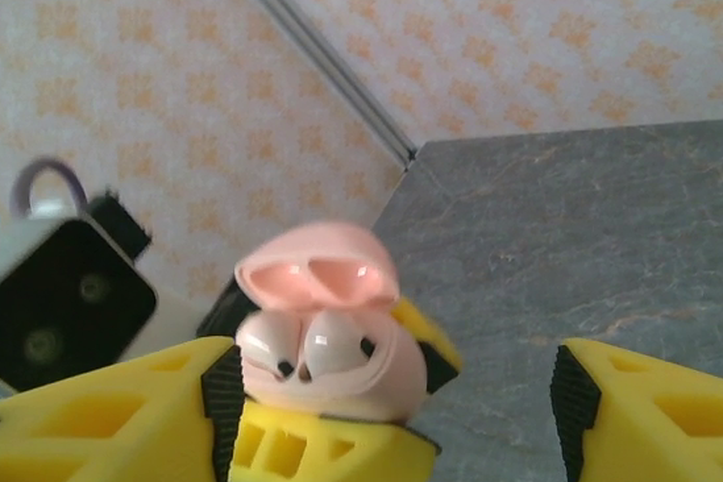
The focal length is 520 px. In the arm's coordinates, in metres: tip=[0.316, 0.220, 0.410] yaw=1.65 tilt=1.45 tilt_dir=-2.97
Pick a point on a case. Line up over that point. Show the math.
Case: pixel (331, 364)
Spot straight below the gripper: below the picture
Error right in the picture ≈ -0.021 m
Error up in the picture ≈ 0.011 m
Picture right, in the arm's axes = (cos(yaw), sin(yaw)) = (cos(1.65), sin(1.65)) = (-0.079, 0.997)
Picture up, in the arm's axes = (-sin(yaw), cos(yaw)) = (-0.997, -0.079)
Move = error right × picture right + error up × picture up = -0.021 × (-0.079, 0.997) + 0.011 × (-0.997, -0.079) = (-0.009, -0.022) m
Target = tip + move = (0.316, 0.220) + (-0.009, -0.022) = (0.307, 0.198) m
Length of the move = √((-0.009)² + (-0.022)²) = 0.024 m
Already lined up (within 0.02 m)? 0.024 ≥ 0.02, so no
